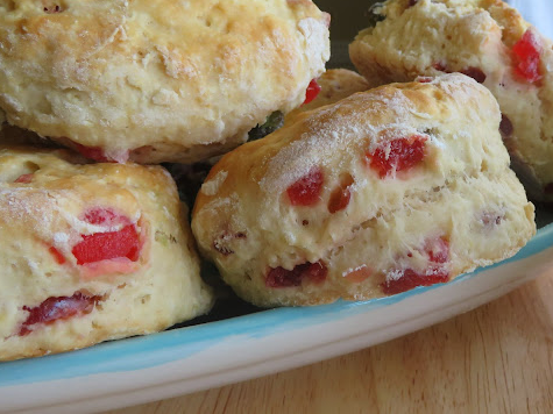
So how far away from us is the scone at (367, 198) in this picture?

About 16.6 cm.

The red candied cherry at (57, 309) from the scone at (367, 198), distance?

It comes to 6.0 cm.

How long is the red candied cherry at (57, 309), as best you can tell?

It comes to about 1.5 cm.

How long is the scone at (367, 198) please?

Looks like 6.2 cm.

